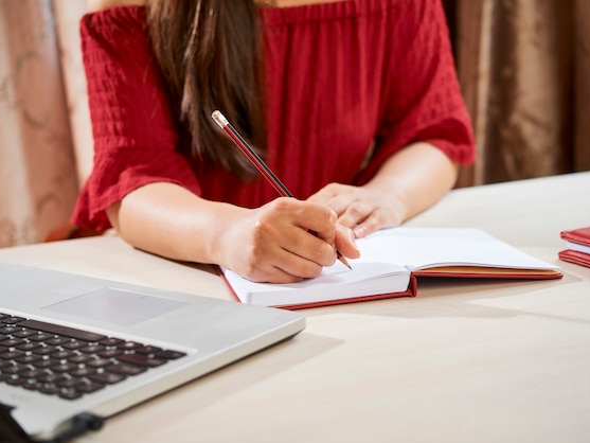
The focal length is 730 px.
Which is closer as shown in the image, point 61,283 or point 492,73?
point 61,283

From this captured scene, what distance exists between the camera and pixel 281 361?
58 cm

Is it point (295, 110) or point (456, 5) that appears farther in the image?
point (456, 5)

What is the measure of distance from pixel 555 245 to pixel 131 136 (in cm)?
60

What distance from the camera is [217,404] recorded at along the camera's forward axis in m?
0.51

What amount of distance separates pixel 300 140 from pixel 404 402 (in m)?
0.84

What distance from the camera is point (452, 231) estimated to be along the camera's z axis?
920mm

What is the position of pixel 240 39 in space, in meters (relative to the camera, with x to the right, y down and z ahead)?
(-0.08, -0.28, 1.14)

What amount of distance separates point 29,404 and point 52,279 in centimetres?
33

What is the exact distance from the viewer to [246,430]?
48 centimetres

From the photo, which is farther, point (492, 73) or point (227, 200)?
point (492, 73)

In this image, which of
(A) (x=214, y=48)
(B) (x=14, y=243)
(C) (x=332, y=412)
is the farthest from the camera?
(B) (x=14, y=243)

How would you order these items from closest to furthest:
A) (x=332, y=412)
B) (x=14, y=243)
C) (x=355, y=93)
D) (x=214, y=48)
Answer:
(x=332, y=412), (x=214, y=48), (x=355, y=93), (x=14, y=243)

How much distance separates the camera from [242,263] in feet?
2.50

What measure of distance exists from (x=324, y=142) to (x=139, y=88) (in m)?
0.36

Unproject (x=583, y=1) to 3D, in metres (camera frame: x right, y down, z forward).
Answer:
(0.66, -0.50, 1.68)

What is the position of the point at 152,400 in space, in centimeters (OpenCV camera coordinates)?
(-10, 13, 52)

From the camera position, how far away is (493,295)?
0.73 m

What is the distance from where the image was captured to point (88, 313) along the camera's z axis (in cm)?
65

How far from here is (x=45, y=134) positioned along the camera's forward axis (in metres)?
1.71

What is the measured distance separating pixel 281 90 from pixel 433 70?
284mm

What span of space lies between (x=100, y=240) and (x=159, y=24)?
33 cm

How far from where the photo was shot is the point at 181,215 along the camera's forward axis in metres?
0.90
